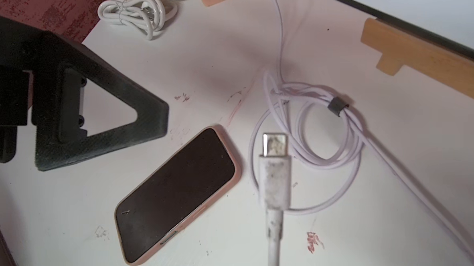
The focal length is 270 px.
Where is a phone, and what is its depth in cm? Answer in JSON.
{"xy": [199, 175], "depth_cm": 28.6}
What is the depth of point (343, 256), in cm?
21.9
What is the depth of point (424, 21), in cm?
20.3
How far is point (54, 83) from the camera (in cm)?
13.8
